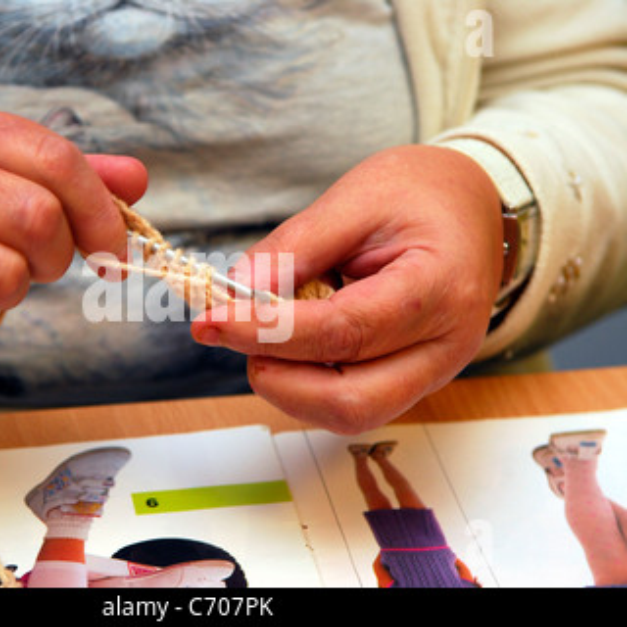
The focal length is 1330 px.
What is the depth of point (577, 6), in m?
0.53
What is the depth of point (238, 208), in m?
0.50
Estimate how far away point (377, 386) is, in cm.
38.3
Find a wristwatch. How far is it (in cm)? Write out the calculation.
Pixel: (510, 218)
Edge pixels: (492, 145), (520, 290)
Size in the image = sqrt((520 - 492)**2 + (290 - 145)**2) = 148 px
Actual size ~ 5.0 cm
Distance = focal length * actual size / size in the image = 1330 * 5.0 / 148 = 44.9 cm
